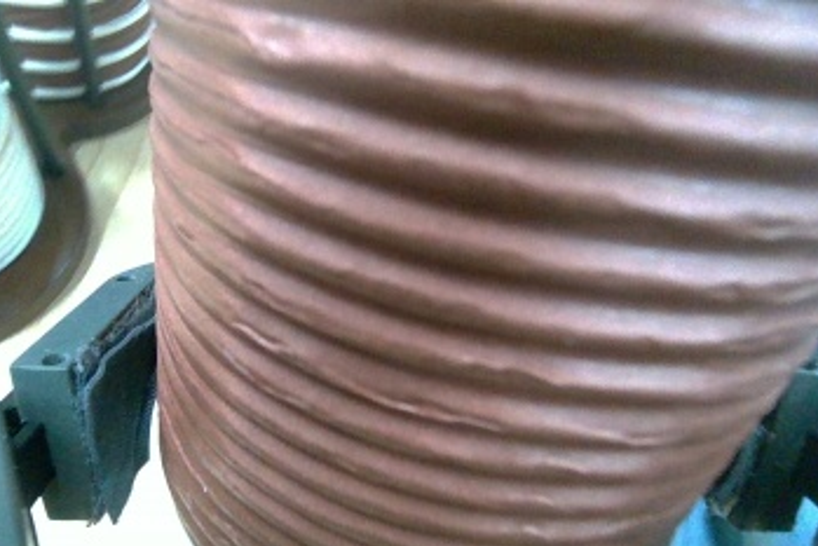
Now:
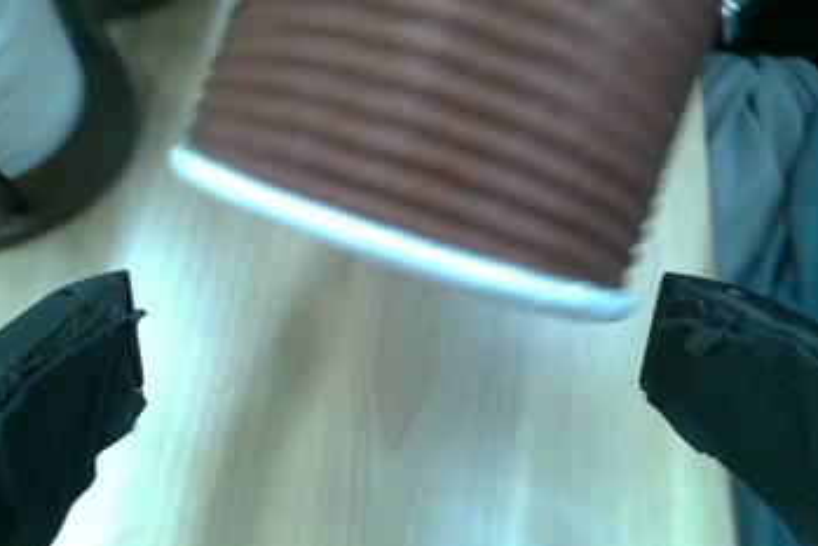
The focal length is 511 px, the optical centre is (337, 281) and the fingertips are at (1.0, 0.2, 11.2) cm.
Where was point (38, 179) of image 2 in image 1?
out of view
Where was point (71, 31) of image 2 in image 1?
[37, 156]
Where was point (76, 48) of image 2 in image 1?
[41, 172]
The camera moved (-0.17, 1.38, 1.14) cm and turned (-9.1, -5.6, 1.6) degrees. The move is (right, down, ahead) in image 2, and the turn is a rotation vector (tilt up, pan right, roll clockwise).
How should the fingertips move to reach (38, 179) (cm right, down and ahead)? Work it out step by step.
Same point in image 1: out of view, so can't triangulate
Depth by eye: about 16.9 cm
Right of the camera = (x - centre x) * depth / focal length = (38 - 337) * 16.9 / 511 = -9.9 cm
Down from the camera = (y - centre y) * depth / focal length = (179 - 281) * 16.9 / 511 = -3.4 cm
From the fingertips = (right, down, depth) - fingertips = (-9.9, -3.4, 16.9) - (1.0, 0.2, 11.2) = (-10.9, -3.6, 5.7) cm
Is that point where the fingertips would close? no
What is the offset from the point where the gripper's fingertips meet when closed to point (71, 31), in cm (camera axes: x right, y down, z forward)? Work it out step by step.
Same point in image 1: (37, 156)
Lens distortion: small
With the camera's turn undone = (37, 156) rotated by (9.1, 5.6, -1.6) degrees = (83, 83)
Shift in y = 83 - 31 = 52 px
Pixels from centre = 83 - 281 = -198 px
Depth = (focal length * move down - pixels from centre * move ahead) / shift = (511 * 1.38 - (-198) * 1.14) / 52 = (705.18 - (-225.72)) / 52 = 930.9 / 52 = 17.9 cm
Right of the camera: about -9.4 cm
Down from the camera: about -8.9 cm
From the fingertips = (right, down, depth) - fingertips = (-9.4, -8.9, 17.9) - (1.0, 0.2, 11.2) = (-10.4, -9.1, 6.7) cm
Is that point where the fingertips would close? no
